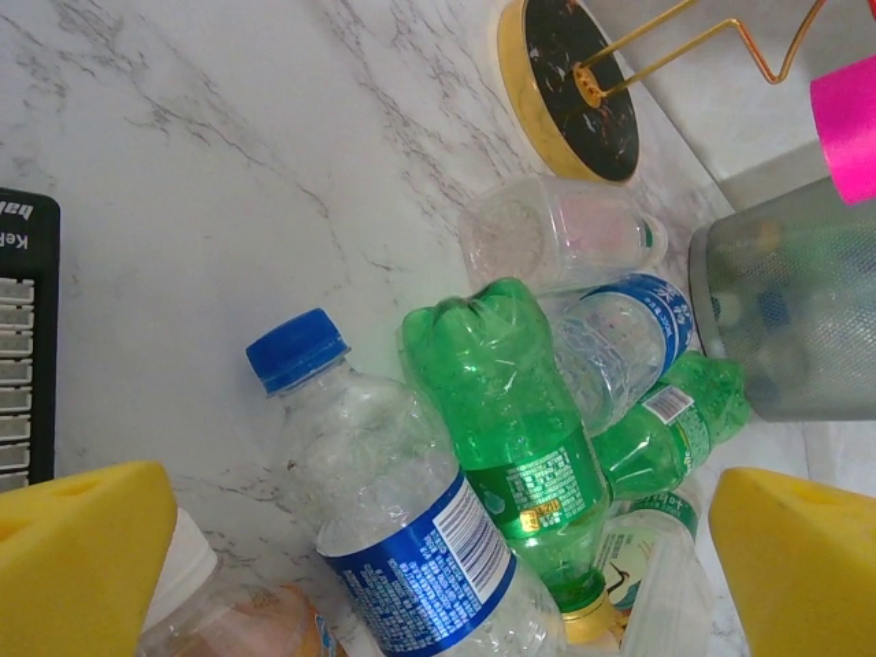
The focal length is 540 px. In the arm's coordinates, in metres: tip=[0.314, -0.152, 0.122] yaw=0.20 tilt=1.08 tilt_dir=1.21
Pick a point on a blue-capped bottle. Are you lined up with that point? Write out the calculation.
Blue-capped bottle: pixel (433, 578)
Where the gripper would land if lowered vertically: (198, 494)
Offset right in the picture ≈ 0.054 m
Offset up in the picture ≈ -0.023 m
Picture right, in the arm's axes = (cos(yaw), sin(yaw)) = (cos(0.20), sin(0.20)) = (0.980, 0.199)
Picture up, in the arm's axes = (-sin(yaw), cos(yaw)) = (-0.199, 0.980)
Move = offset right × picture right + offset up × picture up = 0.054 × (0.980, 0.199) + (-0.023) × (-0.199, 0.980) = (0.057, -0.012) m
Goal = tip + move = (0.314, -0.152) + (0.057, -0.012) = (0.371, -0.164) m
Length of the move = √(0.057² + (-0.012)²) = 0.058 m
Lined up (within 0.02 m)? 0.058 ≥ 0.02, so no
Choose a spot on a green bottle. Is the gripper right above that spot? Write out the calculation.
Green bottle: pixel (479, 352)
Where the gripper would land if lowered vertically: (198, 494)
Offset right in the picture ≈ 0.083 m
Offset up in the picture ≈ 0.055 m
Picture right, in the arm's axes = (cos(yaw), sin(yaw)) = (cos(0.20), sin(0.20)) = (0.980, 0.199)
Picture up, in the arm's axes = (-sin(yaw), cos(yaw)) = (-0.199, 0.980)
Move = offset right × picture right + offset up × picture up = 0.083 × (0.980, 0.199) + 0.055 × (-0.199, 0.980) = (0.070, 0.070) m
Goal = tip + move = (0.314, -0.152) + (0.070, 0.070) = (0.384, -0.082) m
Length of the move = √(0.070² + 0.070²) = 0.099 m
Lined up (within 0.02 m)? 0.099 ≥ 0.02, so no
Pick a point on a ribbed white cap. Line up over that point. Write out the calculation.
Ribbed white cap: pixel (189, 561)
Where the gripper would land if lowered vertically: (198, 494)
Offset right in the picture ≈ -0.015 m
Offset up in the picture ≈ -0.016 m
Picture right, in the arm's axes = (cos(yaw), sin(yaw)) = (cos(0.20), sin(0.20)) = (0.980, 0.199)
Picture up, in the arm's axes = (-sin(yaw), cos(yaw)) = (-0.199, 0.980)
Move = offset right × picture right + offset up × picture up = -0.015 × (0.980, 0.199) + (-0.016) × (-0.199, 0.980) = (-0.012, -0.019) m
Goal = tip + move = (0.314, -0.152) + (-0.012, -0.019) = (0.302, -0.171) m
Length of the move = √((-0.012)² + (-0.019)²) = 0.022 m
Lined up already (within 0.02 m)? 0.022 ≥ 0.02, so no
